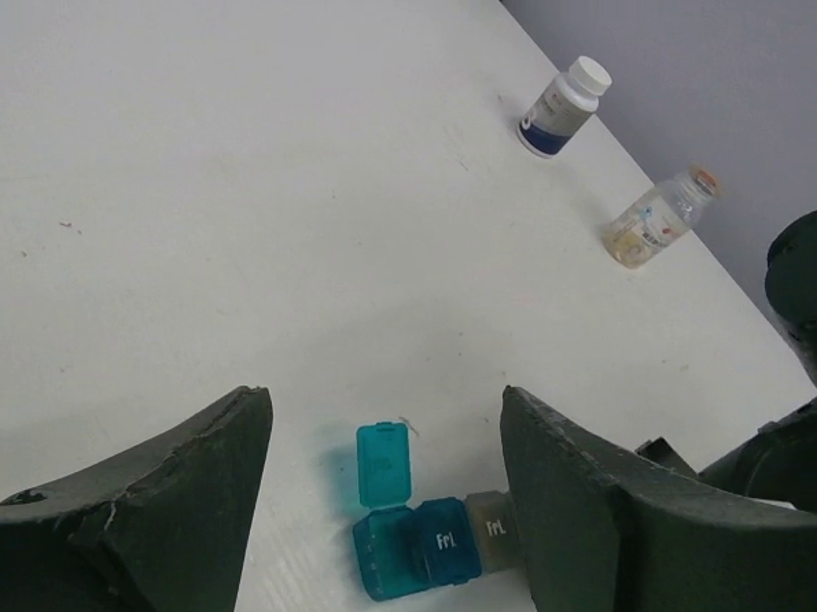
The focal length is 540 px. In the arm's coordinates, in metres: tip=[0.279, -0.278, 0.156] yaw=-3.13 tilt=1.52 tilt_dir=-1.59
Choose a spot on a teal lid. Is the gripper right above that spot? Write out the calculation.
Teal lid: at (383, 442)
Going straight down, the gripper lands at: (256, 528)
Offset right in the picture ≈ 0.049 m
Offset up in the picture ≈ 0.040 m
Picture right, in the arm's axes = (cos(yaw), sin(yaw)) = (cos(-3.13), sin(-3.13)) = (-1.000, -0.012)
Picture up, in the arm's axes = (-sin(yaw), cos(yaw)) = (0.012, -1.000)
Move = offset right × picture right + offset up × picture up = 0.049 × (-1.000, -0.012) + 0.040 × (0.012, -1.000) = (-0.049, -0.041) m
New position = tip + move = (0.279, -0.278) + (-0.049, -0.041) = (0.230, -0.319) m
Length of the move = √((-0.049)² + (-0.041)²) = 0.064 m
Lined up (within 0.02 m)? 0.064 ≥ 0.02, so no
